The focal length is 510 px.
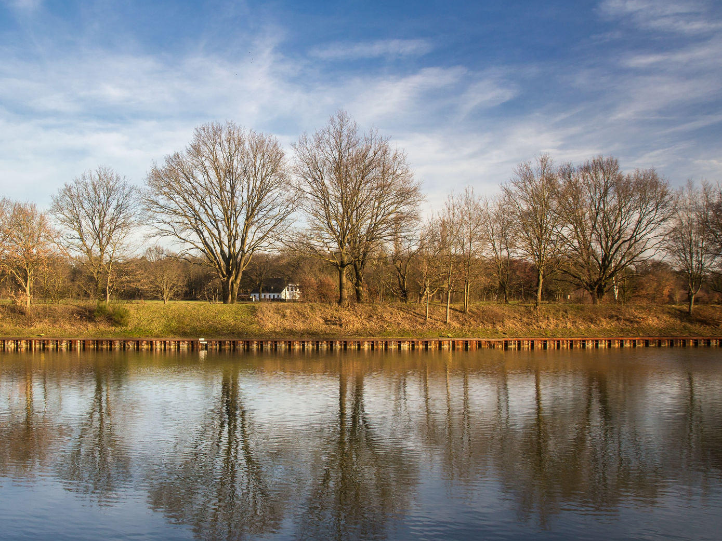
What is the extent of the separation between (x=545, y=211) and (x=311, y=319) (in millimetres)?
19279

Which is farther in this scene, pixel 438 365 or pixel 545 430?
pixel 438 365

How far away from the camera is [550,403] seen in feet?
47.8

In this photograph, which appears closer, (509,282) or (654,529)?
(654,529)

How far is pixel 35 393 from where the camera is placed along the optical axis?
15.1 meters

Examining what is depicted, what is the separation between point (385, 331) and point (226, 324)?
10.5 metres

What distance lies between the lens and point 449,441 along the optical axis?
34.9 feet

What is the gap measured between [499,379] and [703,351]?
18042 millimetres

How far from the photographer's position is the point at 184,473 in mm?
8498

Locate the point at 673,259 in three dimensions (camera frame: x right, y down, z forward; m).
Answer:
(25.24, -0.86, 42.10)

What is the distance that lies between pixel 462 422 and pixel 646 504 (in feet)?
16.1

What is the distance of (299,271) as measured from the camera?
65.2 m

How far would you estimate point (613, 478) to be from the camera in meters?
8.70

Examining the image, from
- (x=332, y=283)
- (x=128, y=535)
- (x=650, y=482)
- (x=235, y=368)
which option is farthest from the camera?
(x=332, y=283)

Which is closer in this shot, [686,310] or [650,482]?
[650,482]

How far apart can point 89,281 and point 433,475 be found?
4559 cm

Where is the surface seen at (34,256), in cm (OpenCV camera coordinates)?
(-2276, -100, 3456)

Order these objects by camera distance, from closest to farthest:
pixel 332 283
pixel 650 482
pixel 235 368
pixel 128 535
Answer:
pixel 128 535, pixel 650 482, pixel 235 368, pixel 332 283

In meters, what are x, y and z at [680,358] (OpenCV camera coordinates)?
(15.82, 4.37, 25.77)

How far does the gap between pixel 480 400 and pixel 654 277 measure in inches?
1590

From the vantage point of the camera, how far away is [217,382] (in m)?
17.3

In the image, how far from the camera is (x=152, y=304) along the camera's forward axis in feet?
126

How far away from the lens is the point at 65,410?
13.0 metres
